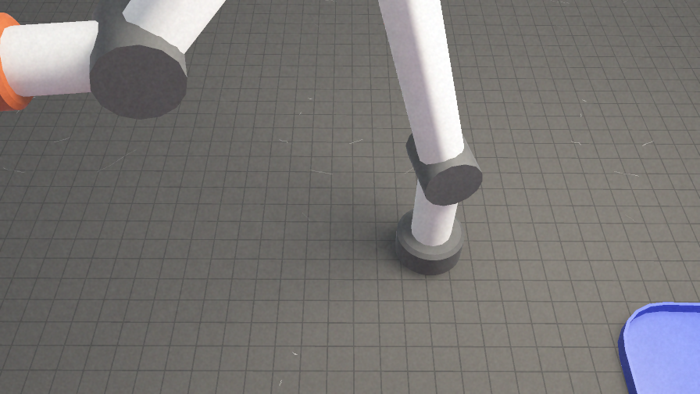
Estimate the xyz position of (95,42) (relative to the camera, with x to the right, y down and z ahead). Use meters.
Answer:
(-0.142, -0.086, 0.348)

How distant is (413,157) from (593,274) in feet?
0.795

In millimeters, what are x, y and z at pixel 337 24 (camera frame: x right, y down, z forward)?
(-18, -255, 924)

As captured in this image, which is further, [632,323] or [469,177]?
[632,323]

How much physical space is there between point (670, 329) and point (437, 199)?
0.269 meters

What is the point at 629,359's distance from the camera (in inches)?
22.32

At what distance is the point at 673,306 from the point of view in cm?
60.7

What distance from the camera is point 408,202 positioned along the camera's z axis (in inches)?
27.73

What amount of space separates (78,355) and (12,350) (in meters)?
0.063

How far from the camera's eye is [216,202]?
27.63 inches

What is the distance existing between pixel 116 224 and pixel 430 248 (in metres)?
0.341

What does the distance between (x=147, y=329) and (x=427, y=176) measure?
12.05 inches

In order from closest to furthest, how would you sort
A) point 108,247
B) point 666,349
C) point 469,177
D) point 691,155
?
1. point 469,177
2. point 666,349
3. point 108,247
4. point 691,155

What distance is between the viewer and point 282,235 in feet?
2.208

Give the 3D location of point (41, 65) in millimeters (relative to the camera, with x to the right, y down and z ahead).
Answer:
(-172, -74, 349)

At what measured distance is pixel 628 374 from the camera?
0.565 metres

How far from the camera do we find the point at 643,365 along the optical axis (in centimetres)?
57.7

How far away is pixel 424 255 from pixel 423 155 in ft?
0.424

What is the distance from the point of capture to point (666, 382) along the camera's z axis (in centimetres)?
56.7

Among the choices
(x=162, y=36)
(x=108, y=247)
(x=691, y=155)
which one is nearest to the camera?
(x=162, y=36)

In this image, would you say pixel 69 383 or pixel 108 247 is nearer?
pixel 69 383

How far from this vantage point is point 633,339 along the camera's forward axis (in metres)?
0.594
